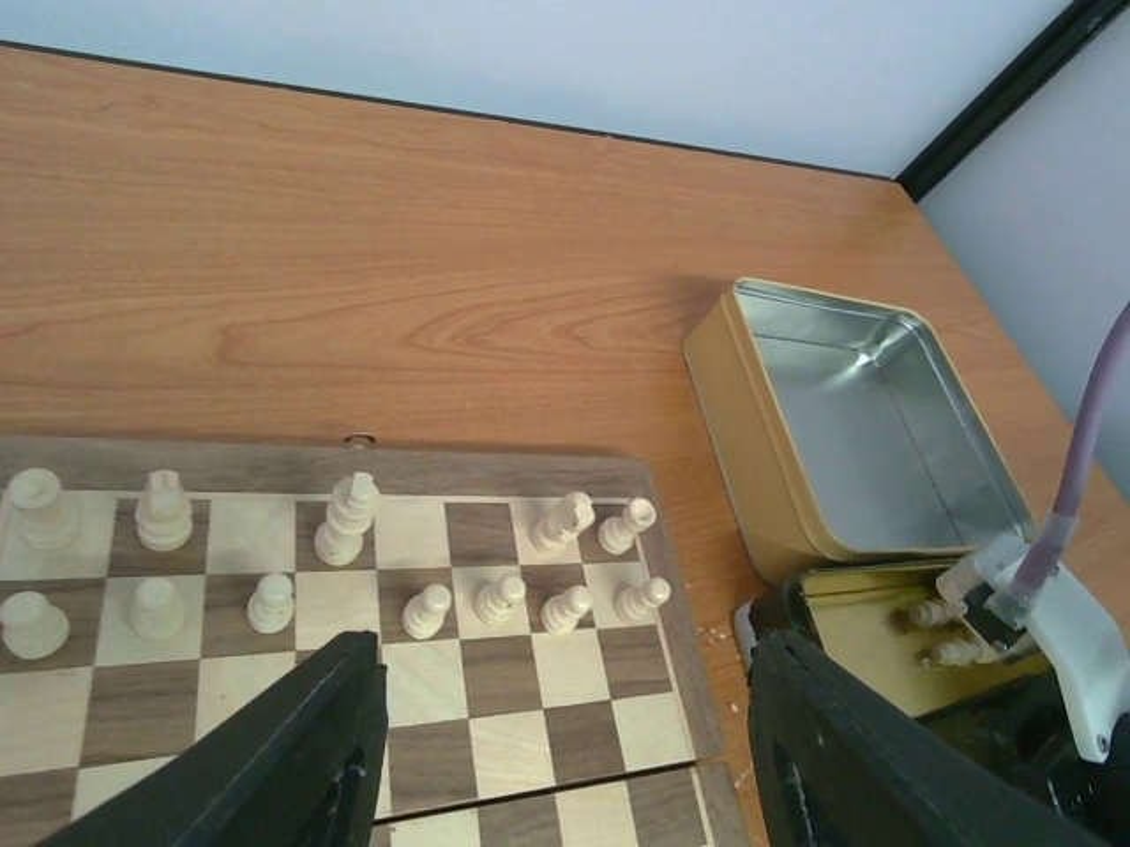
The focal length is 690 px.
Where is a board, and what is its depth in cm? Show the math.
Location: (507, 710)
Endpoints: (67, 641), (694, 641)
Size in pixels = 694 - 67 = 627 px
True size ≈ 24.1 cm
Depth = focal length × true size / size in pixels = 690 × 24.1 / 627 = 26.5 cm
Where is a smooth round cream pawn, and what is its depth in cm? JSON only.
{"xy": [37, 627], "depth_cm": 20.4}
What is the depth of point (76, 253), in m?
0.32
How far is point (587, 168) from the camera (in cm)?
52.3
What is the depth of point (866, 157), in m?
0.74
